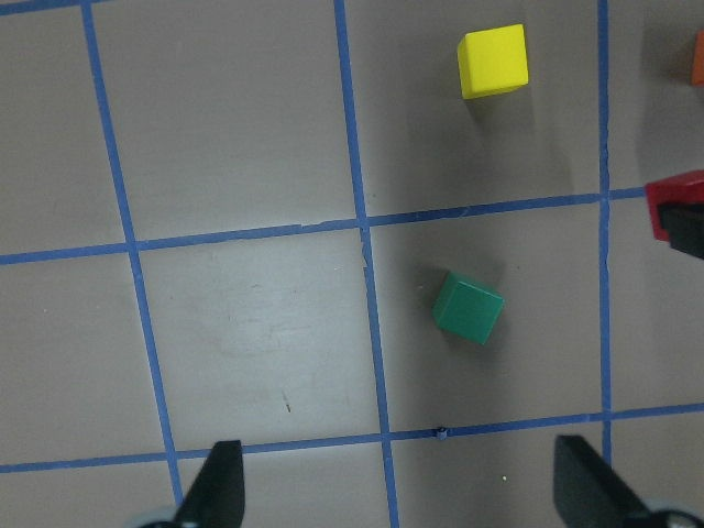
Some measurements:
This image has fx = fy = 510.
Operator: what's the in-plane offset to the red block at (x=683, y=189) from the tool tip's line
[cm] Roughly is fine.
Robot: right by 22, then up by 9
Operator: Along the approach direction, how far must the gripper still advance to reach the red block at (x=683, y=189) in cm? Roughly is fine. Leave out the unit.
Robot: 21
